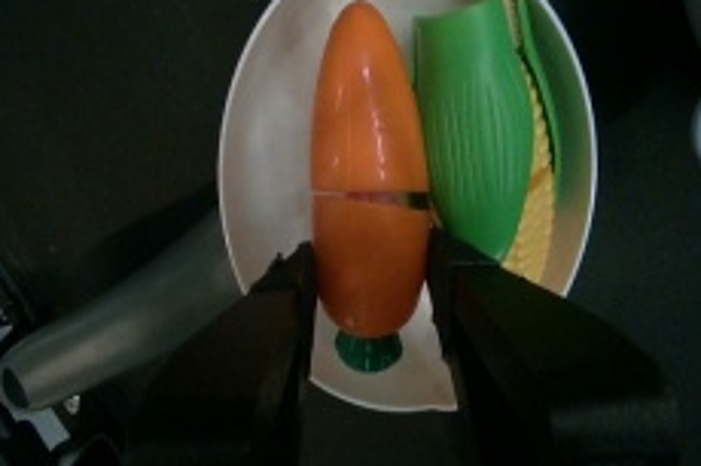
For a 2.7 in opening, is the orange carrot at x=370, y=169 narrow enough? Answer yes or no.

yes

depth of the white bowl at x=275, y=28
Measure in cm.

Depth: 14.9 cm.

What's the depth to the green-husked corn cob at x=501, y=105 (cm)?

The depth is 13.6 cm.

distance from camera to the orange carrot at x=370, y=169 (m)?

0.123 m or so.

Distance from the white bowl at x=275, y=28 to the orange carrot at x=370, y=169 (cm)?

~5.2 cm

